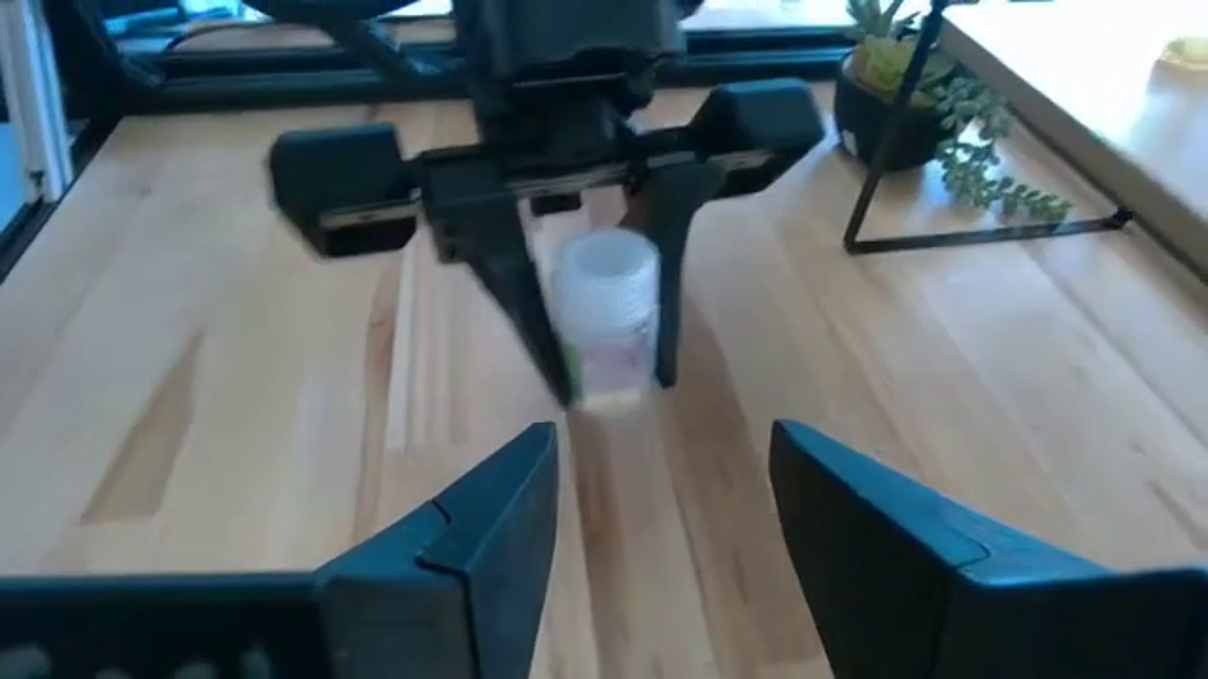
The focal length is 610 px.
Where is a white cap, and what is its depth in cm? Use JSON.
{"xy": [606, 281], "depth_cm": 18.0}
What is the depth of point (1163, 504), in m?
0.279
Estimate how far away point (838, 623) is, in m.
0.082
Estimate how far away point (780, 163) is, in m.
0.225
